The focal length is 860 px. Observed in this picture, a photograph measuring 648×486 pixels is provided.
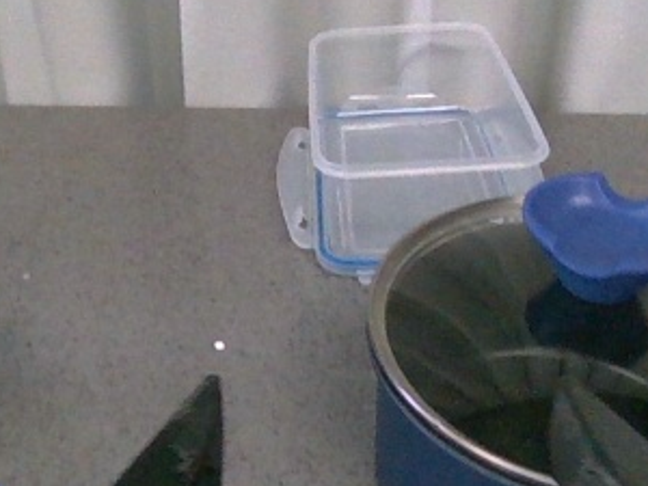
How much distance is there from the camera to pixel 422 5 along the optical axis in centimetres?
64.4

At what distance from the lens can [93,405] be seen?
42.1 cm

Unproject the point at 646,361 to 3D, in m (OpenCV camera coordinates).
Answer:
(0.115, 0.042, 0.312)

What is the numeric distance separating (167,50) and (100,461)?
39.3 cm

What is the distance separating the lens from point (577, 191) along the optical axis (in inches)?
12.91

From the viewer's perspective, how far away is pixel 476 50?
2.135 feet

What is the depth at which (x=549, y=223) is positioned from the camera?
31.2cm

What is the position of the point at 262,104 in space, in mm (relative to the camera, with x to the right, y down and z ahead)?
(-50, -113, 696)

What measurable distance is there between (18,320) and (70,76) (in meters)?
0.278

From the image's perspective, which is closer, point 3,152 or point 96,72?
point 3,152

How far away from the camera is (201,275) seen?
0.509 metres

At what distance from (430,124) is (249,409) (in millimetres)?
324

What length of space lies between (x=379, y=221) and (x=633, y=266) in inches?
8.60

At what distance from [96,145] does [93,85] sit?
7.5 centimetres

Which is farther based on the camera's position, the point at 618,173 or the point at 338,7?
the point at 338,7

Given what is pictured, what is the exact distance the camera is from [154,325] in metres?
0.471

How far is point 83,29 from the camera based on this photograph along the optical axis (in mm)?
661

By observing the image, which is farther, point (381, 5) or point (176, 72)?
point (176, 72)

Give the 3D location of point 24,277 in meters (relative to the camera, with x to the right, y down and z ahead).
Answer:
(-0.178, 0.020, 0.507)

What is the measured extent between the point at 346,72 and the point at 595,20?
0.189 metres

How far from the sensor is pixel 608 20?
0.637 m

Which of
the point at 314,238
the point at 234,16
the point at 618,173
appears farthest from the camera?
the point at 234,16

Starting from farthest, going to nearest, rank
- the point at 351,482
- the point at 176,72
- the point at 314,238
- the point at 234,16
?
1. the point at 176,72
2. the point at 234,16
3. the point at 314,238
4. the point at 351,482
